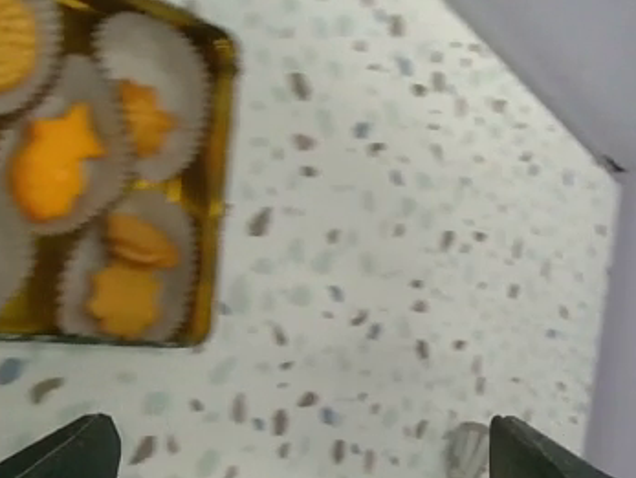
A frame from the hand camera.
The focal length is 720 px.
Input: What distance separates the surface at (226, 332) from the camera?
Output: 45.6 centimeters
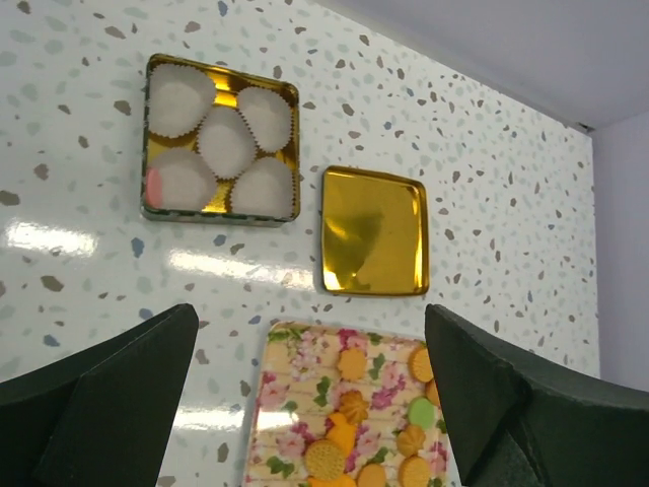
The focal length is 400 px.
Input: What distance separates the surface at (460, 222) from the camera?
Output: 65.1 centimeters
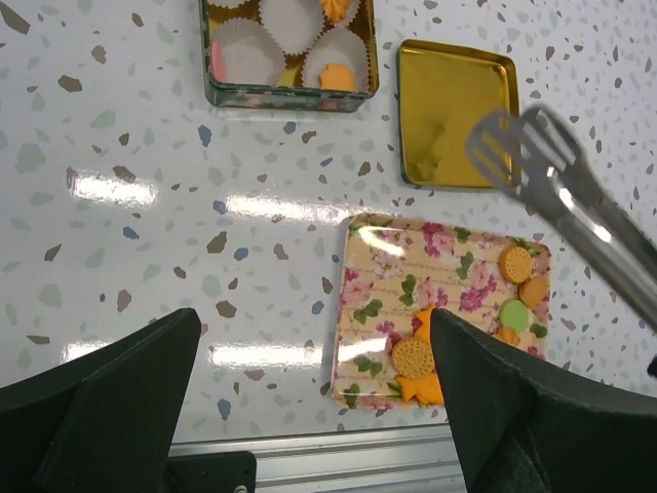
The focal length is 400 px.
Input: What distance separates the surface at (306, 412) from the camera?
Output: 42.7 centimeters
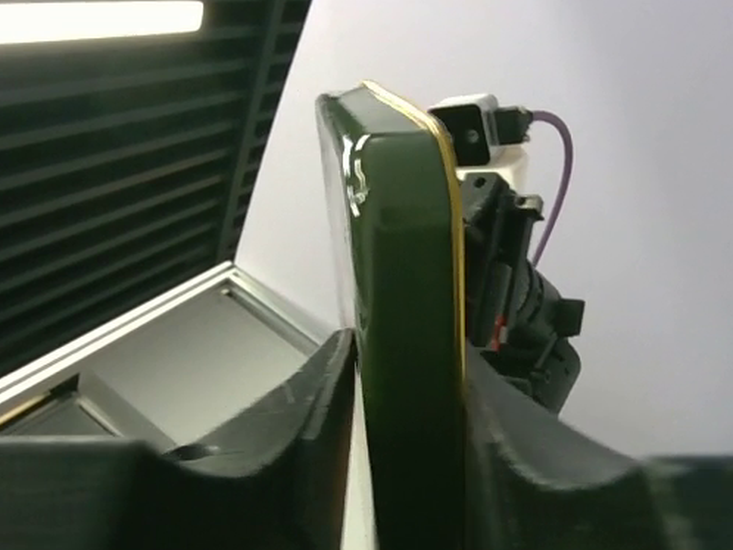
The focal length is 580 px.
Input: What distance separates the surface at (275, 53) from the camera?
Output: 260.2 centimeters
